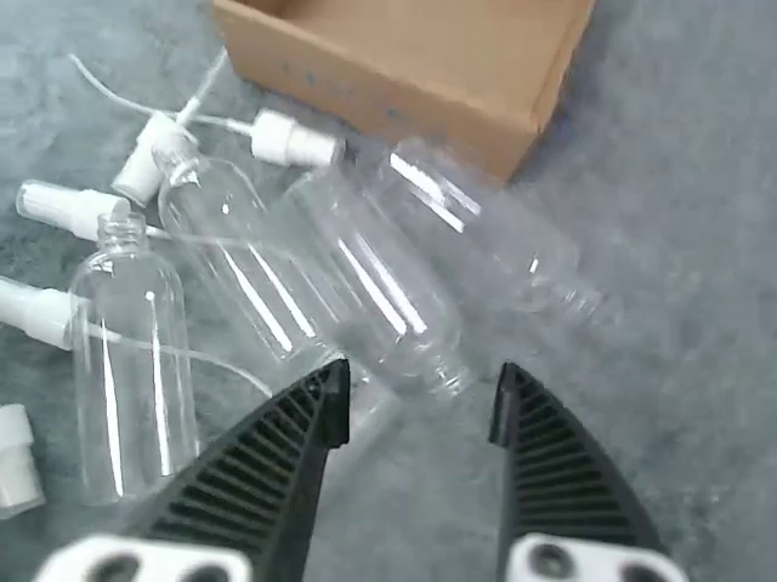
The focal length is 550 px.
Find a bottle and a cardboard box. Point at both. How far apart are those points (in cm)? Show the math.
Bottle: at (128, 326), depth ≈ 25.0 cm
Cardboard box: at (465, 73), depth ≈ 31.1 cm
Gap across the image ≈ 21.3 cm
Depth gap = 31.1 − 25.0 = 6.1 cm
Straight-line distance = √(gap across the image² + depth gap²) = √(21.3² + 6.1²) = 22.2 cm
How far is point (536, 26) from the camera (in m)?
0.324
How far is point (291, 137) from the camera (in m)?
0.274
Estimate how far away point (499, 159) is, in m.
0.266
